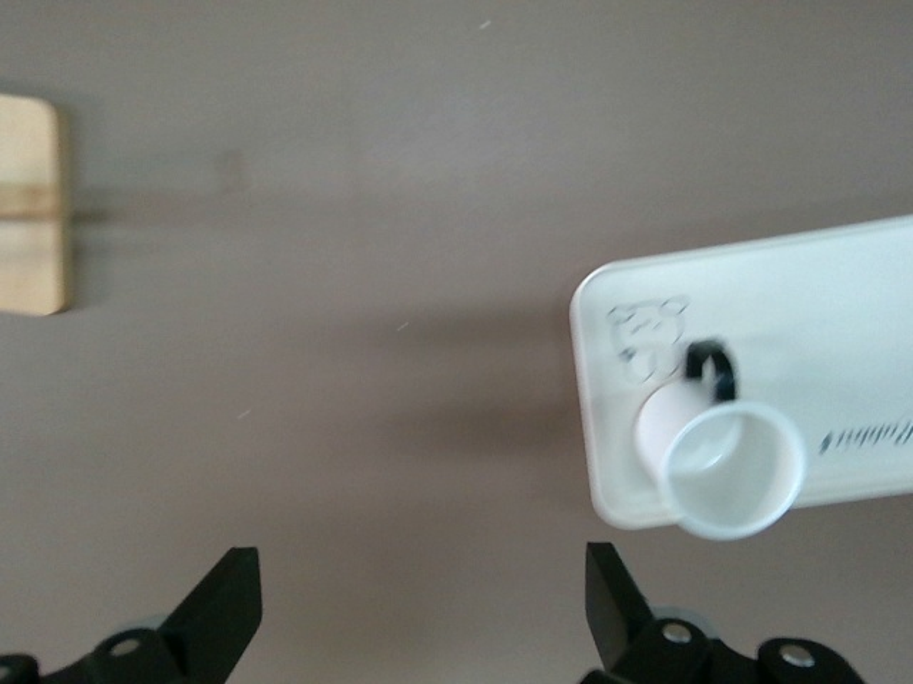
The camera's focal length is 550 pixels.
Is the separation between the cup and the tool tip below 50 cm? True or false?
True

